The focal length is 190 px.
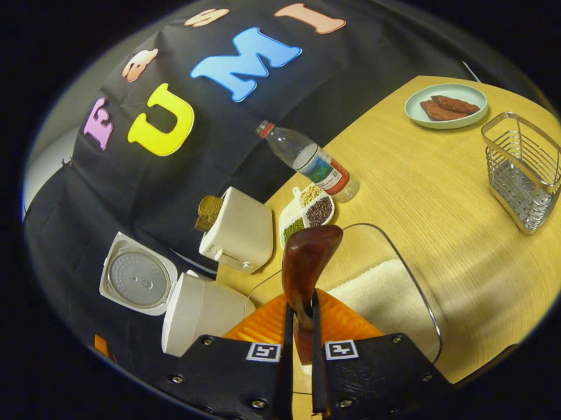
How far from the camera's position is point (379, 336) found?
6.2 cm

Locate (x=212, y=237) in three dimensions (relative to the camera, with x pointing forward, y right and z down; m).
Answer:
(0.399, -0.153, 0.069)

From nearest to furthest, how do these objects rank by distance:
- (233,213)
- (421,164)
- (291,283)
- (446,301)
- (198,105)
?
(291,283), (446,301), (421,164), (233,213), (198,105)

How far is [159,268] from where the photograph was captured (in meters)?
0.518

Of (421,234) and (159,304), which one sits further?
(159,304)

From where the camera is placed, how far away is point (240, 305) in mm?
331

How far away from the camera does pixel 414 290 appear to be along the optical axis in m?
0.165

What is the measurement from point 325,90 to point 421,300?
762mm

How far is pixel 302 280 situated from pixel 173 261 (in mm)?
1205

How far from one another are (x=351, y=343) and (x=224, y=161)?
80.5cm

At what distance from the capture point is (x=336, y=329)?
0.081 m

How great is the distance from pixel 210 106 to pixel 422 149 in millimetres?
744

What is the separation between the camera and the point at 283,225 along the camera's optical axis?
48.2 cm

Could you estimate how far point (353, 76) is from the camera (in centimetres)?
50.5

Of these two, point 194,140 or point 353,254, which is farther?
point 194,140

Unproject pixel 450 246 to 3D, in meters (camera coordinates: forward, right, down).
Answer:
(0.153, 0.203, 0.050)

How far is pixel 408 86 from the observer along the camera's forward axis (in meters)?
0.401

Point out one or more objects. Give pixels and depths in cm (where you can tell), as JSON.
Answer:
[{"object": "wire chopstick holder", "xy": [524, 166]}, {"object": "white toaster", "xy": [238, 230], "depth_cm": 43.0}, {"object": "wooden table", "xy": [439, 192], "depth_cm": 20.2}, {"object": "water bottle", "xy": [311, 163]}, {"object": "cooker", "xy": [200, 309], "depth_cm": 26.8}, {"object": "dark wooden spoon", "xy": [307, 263], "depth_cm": 9.2}]
